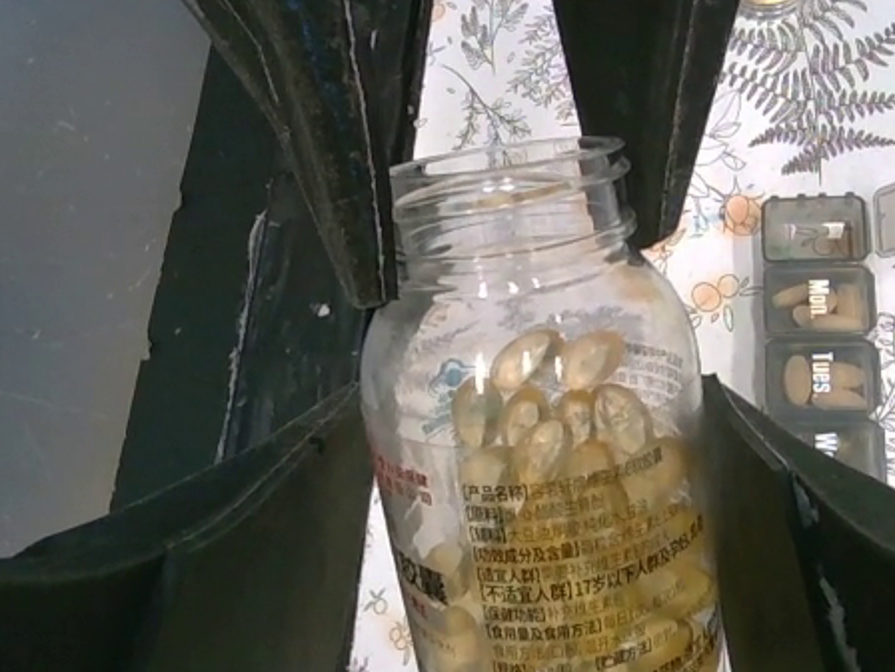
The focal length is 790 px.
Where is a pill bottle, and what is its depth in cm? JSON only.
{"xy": [530, 381], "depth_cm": 10.3}
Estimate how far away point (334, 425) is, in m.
0.122
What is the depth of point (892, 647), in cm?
6.5
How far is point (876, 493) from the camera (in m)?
0.092
